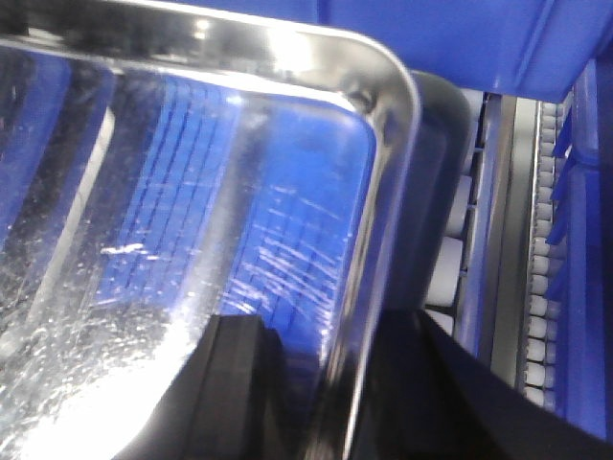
Check: point (116, 99) nearer than 13 centimetres to camera? No
Check: point (34, 56) nearer than 9 centimetres to camera? No
Check: point (396, 128) nearer than 8.7 centimetres to camera? No
Check: point (54, 205) nearer than 40 centimetres to camera? Yes
Check: point (252, 245) nearer than 7.7 centimetres to camera? No
Check: point (81, 445) nearer than 27 centimetres to camera? Yes
What depth would a depth sensor at the camera report for point (437, 121)? Round it. Write numbers in words. Twenty-four centimetres
Kindly provide the distance between point (34, 56) and point (252, 245). Round it. Write numbers in words. Twelve centimetres
